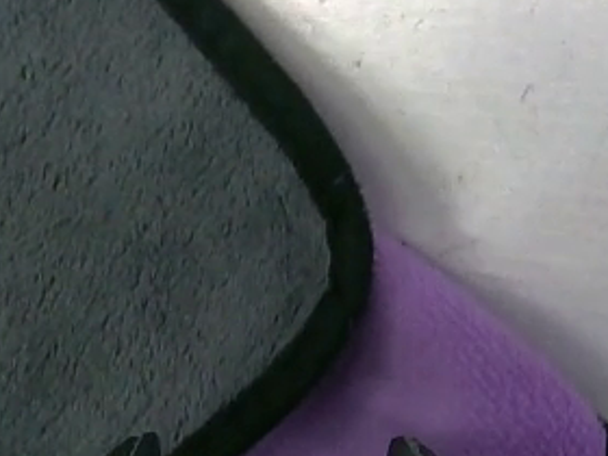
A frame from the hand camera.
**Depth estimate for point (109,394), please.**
184 mm

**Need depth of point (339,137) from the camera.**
179 mm

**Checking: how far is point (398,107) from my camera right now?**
172 mm

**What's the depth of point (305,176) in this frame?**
172 mm

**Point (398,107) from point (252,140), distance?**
29 mm

